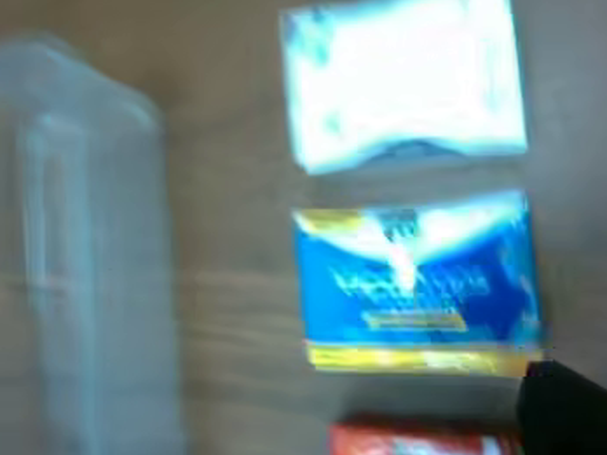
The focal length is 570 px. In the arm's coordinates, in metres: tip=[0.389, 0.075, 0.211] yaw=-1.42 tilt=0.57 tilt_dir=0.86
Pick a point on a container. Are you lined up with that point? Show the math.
Container: at (27, 208)
Where the gripper would land: (395, 255)
Offset right in the picture ≈ -0.271 m
Offset up in the picture ≈ 0.013 m
Picture right, in the arm's axes = (cos(yaw), sin(yaw)) = (cos(-1.42), sin(-1.42)) = (0.150, -0.989)
Picture up, in the arm's axes = (-sin(yaw), cos(yaw)) = (0.989, 0.150)
Move = offset right × picture right + offset up × picture up = -0.271 × (0.150, -0.989) + 0.013 × (0.989, 0.150) = (-0.028, 0.270) m
Target = tip + move = (0.389, 0.075) + (-0.028, 0.270) = (0.361, 0.345) m
Distance to move = √((-0.028)² + 0.270²) = 0.271 m
Lined up (within 0.02 m)? 0.271 ≥ 0.02, so no
